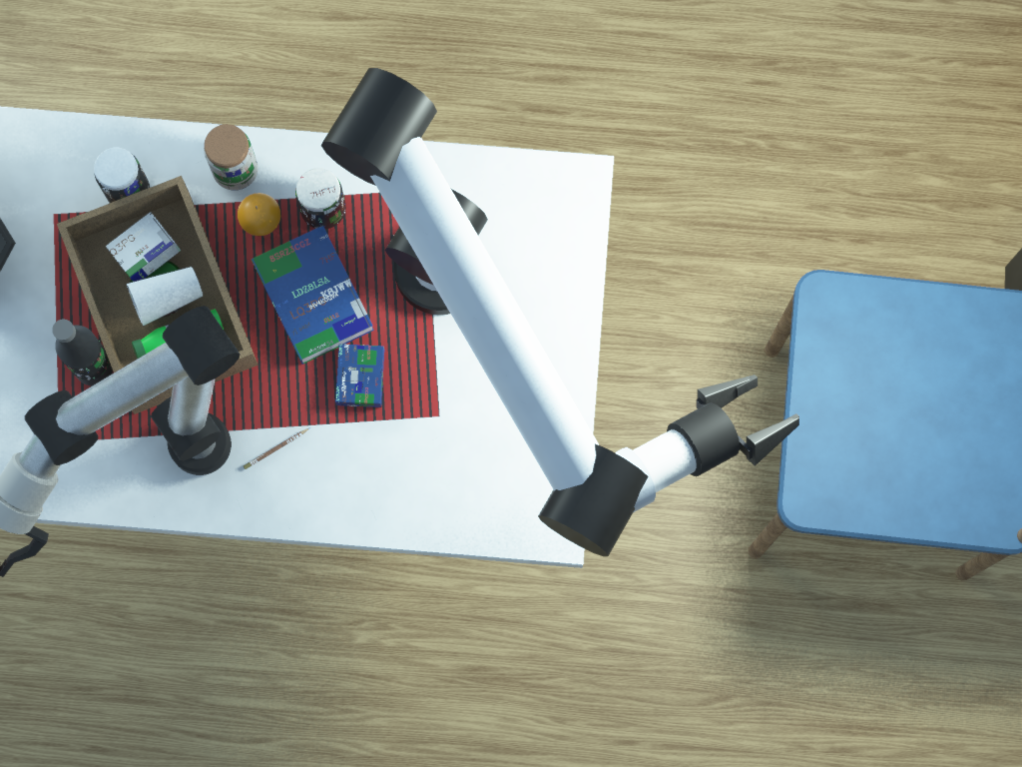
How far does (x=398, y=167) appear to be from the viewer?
8.628ft

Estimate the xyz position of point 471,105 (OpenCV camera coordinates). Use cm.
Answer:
(-7.6, -53.3, 398.0)

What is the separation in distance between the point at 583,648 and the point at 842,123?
112.3 cm

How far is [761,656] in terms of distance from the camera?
375.4 centimetres

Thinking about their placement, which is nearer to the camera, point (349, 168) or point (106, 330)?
point (349, 168)

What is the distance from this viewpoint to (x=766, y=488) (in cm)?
382.1

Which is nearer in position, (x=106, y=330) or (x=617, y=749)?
(x=106, y=330)

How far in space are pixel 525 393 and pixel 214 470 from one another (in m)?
0.65

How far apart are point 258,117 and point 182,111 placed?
148 millimetres

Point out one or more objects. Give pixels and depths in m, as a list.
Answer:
- jar [119, 174]: 3.103 m
- box [359, 376]: 3.124 m

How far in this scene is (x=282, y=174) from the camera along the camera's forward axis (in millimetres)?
3223

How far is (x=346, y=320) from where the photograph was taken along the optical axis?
314.1 centimetres

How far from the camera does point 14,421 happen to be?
10.282ft

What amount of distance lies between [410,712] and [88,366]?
1.02m

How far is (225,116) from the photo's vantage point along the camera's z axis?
13.031ft

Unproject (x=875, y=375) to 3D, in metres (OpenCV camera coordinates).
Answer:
(0.597, -0.014, 3.398)

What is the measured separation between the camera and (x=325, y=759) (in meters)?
3.71
